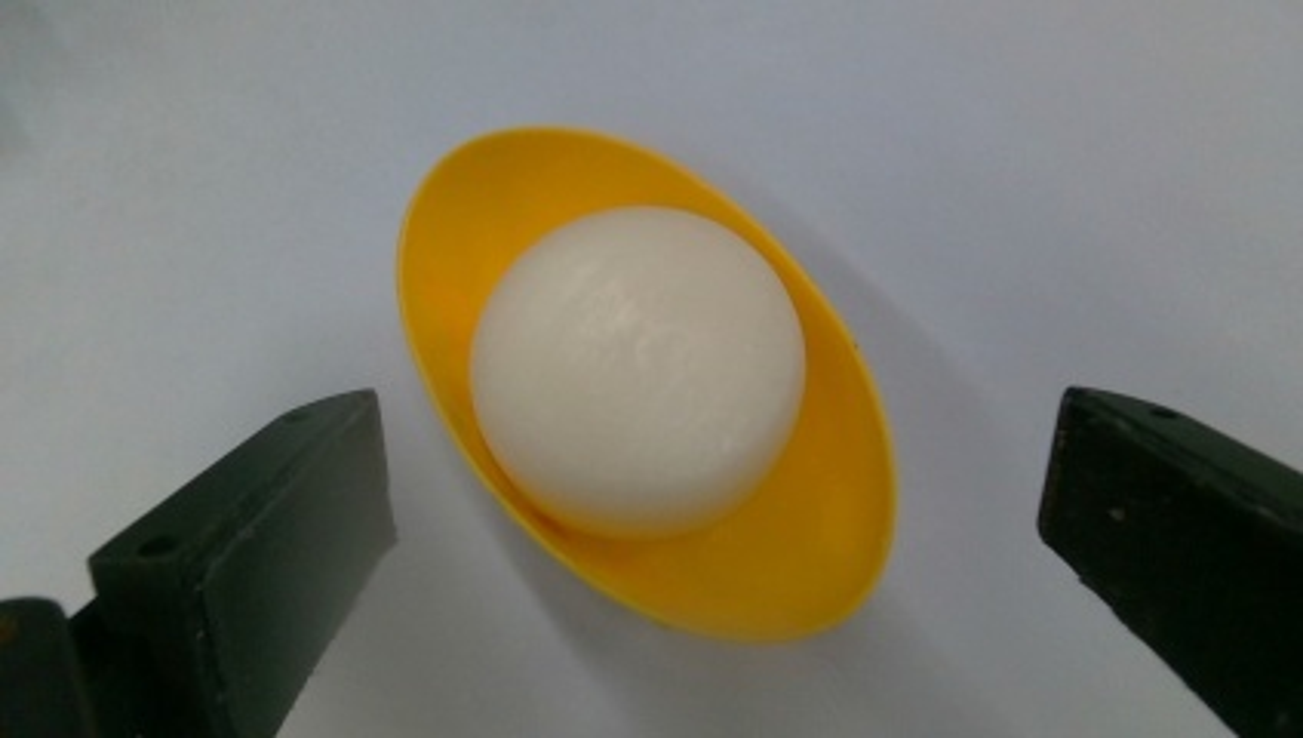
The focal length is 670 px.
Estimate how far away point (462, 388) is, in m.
0.14
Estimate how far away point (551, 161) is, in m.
0.16
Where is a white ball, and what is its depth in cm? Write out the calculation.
Location: (640, 345)
Endpoints: (521, 488), (756, 253)
Size in pixels = √((756 - 521)² + (488 - 253)²) = 332 px
Actual size ≈ 6.4 cm
Distance = focal length · actual size / size in pixels = 670 · 6.4 / 332 = 12.9 cm
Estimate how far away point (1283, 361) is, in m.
0.17
